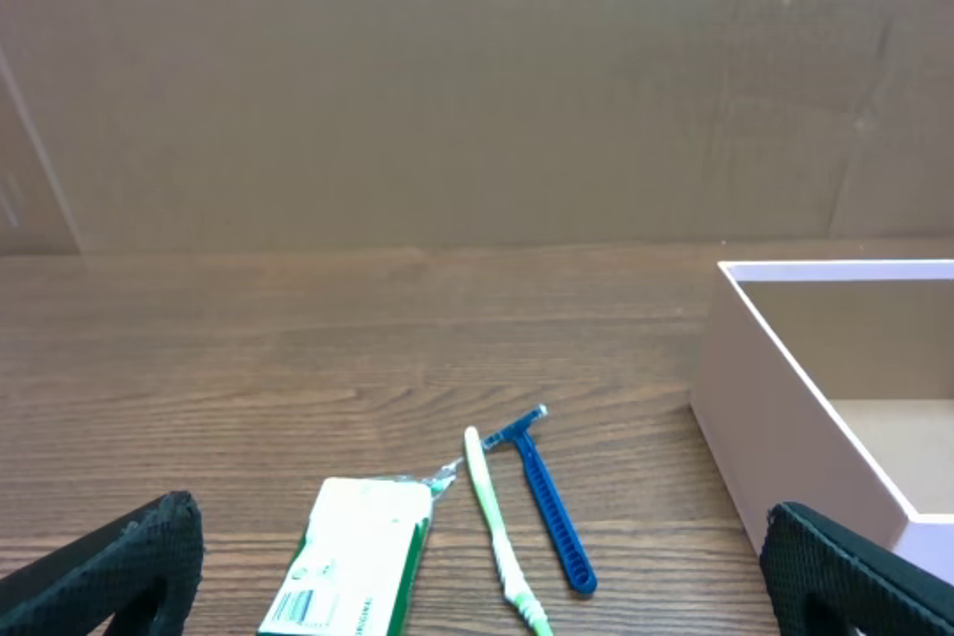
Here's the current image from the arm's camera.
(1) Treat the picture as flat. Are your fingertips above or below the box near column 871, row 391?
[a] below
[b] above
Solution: [a] below
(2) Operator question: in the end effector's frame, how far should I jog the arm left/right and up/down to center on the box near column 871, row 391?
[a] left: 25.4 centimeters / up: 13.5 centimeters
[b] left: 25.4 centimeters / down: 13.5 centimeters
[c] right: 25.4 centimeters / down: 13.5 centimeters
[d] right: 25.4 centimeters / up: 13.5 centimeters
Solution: [c] right: 25.4 centimeters / down: 13.5 centimeters
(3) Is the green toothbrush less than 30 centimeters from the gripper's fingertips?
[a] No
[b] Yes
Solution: [b] Yes
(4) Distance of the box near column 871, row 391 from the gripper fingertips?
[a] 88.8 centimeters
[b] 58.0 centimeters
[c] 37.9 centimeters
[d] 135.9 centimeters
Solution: [c] 37.9 centimeters
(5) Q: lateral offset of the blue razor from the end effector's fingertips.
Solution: right: 1.7 centimeters
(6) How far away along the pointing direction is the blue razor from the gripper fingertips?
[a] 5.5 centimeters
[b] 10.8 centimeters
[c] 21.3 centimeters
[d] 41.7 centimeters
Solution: [c] 21.3 centimeters
